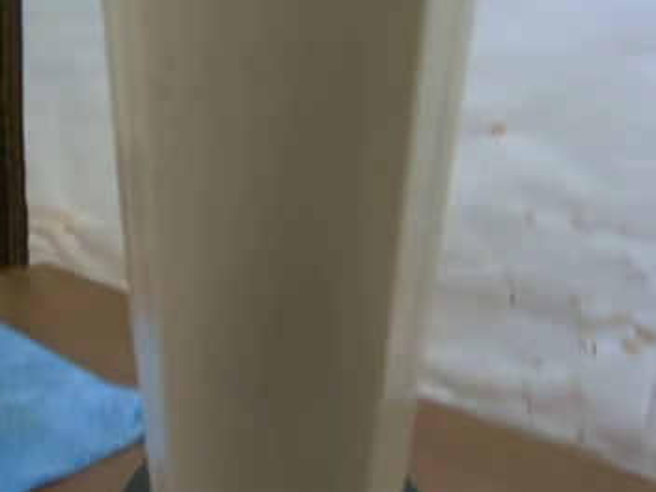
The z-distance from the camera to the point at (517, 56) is 50.0 cm.
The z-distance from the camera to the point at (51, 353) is 60.6 cm.
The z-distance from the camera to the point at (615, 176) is 47.3 cm.
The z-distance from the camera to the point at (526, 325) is 52.1 cm.
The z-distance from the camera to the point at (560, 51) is 48.2 cm.
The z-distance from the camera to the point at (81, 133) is 82.7 cm.
